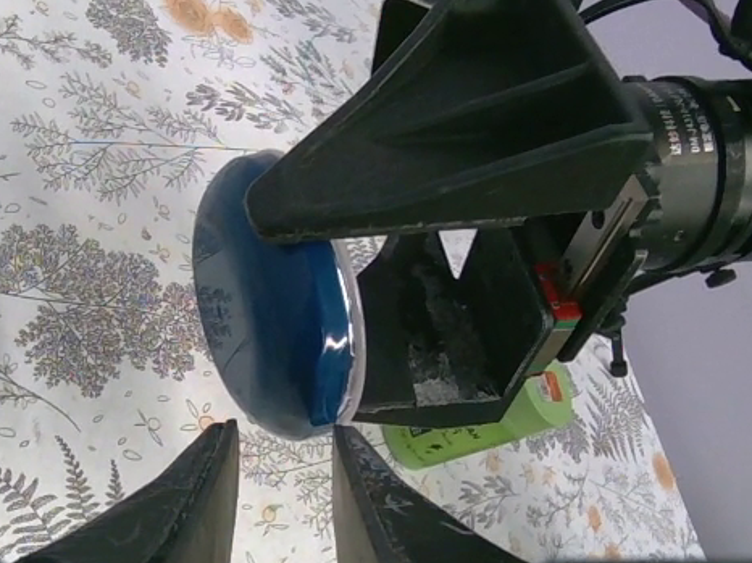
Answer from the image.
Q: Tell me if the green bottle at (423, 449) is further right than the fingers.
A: Yes.
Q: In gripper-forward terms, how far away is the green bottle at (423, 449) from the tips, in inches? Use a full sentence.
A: Counting only the direction the gripper points, the green bottle at (423, 449) is ahead of the jaw tips by 6 inches.
